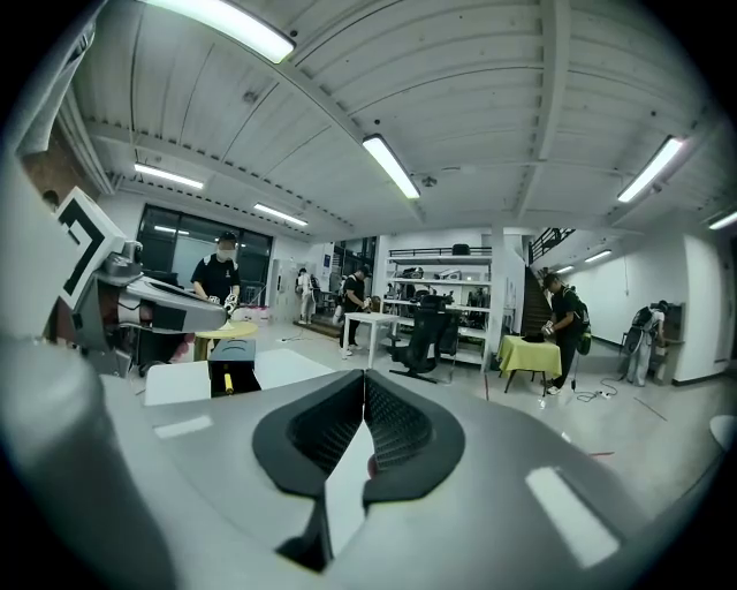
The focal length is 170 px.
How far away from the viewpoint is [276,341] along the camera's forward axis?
314.8 centimetres

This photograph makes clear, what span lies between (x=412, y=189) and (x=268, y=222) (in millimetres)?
4227

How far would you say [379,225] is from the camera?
420.5 centimetres

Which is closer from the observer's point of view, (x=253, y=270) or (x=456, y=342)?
(x=456, y=342)

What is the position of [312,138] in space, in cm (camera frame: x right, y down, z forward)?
(-64.9, -183.7, 169.4)

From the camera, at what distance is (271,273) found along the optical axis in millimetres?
4718

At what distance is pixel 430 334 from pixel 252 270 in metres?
4.945

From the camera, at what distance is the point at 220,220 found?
3510 millimetres

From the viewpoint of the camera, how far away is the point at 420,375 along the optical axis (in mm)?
2252

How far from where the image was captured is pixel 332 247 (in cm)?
549.2

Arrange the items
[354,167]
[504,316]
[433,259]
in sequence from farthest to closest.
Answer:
1. [504,316]
2. [433,259]
3. [354,167]

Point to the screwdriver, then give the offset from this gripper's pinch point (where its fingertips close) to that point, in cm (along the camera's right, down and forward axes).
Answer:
(227, 379), offset (-41.3, 22.4, 30.5)

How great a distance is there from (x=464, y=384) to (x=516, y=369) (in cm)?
69.8

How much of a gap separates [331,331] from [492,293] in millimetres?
3493

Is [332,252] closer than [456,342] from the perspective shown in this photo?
No

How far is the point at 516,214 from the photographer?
2473 millimetres

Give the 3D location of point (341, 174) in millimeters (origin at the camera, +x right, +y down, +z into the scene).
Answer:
(-379, -1789, 2431)

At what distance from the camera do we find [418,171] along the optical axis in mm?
2163
